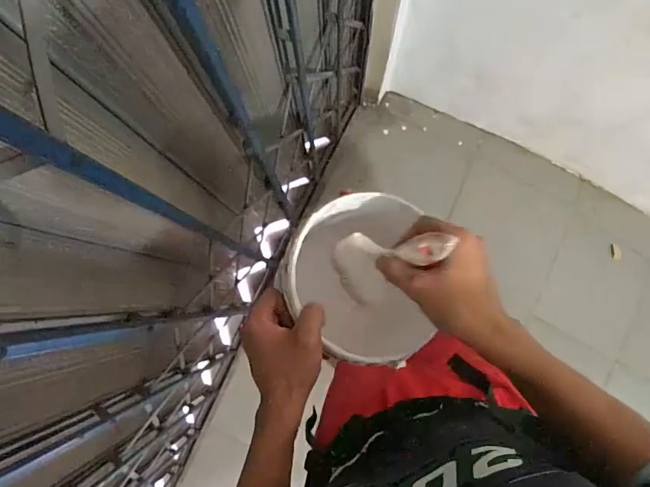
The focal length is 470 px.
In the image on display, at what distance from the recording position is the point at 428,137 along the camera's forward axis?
1452 mm

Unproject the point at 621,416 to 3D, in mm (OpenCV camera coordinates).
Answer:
(258, 145, 327)

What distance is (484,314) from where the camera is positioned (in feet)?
1.223

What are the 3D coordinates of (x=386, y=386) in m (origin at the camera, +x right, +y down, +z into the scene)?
(0.086, 0.198, 0.630)

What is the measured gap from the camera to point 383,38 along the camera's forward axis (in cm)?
107.9

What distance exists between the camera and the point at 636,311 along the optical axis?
1378mm

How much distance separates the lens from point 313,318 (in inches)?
16.92

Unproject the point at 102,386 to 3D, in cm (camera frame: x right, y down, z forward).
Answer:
(-33.7, 21.1, 62.7)

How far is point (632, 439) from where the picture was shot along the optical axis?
315mm

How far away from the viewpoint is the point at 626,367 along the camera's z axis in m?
1.356

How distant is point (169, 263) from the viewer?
705mm

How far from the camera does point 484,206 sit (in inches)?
56.67
